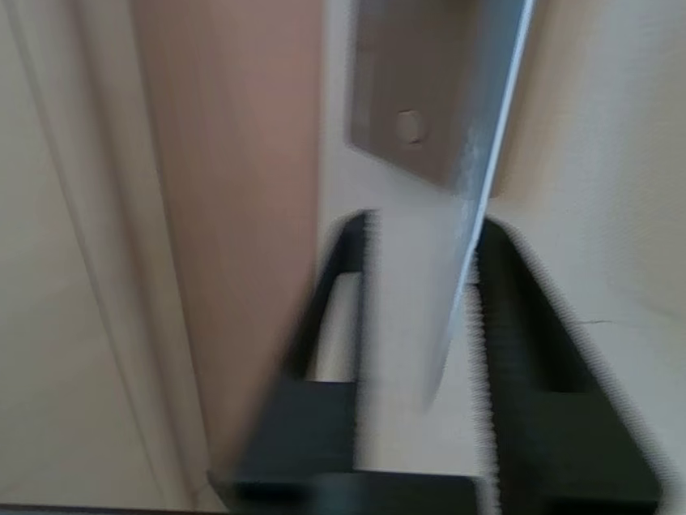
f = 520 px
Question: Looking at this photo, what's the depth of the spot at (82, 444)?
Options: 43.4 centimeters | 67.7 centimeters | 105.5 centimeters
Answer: 67.7 centimeters

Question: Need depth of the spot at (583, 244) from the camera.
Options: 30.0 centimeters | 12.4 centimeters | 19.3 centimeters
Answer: 19.3 centimeters

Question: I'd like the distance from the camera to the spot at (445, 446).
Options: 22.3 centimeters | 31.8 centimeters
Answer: 31.8 centimeters

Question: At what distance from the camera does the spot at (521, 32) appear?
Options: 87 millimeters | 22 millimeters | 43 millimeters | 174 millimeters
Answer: 174 millimeters

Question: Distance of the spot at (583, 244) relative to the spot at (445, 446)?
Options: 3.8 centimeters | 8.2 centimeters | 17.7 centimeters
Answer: 17.7 centimeters

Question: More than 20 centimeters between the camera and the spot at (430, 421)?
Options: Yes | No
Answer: Yes

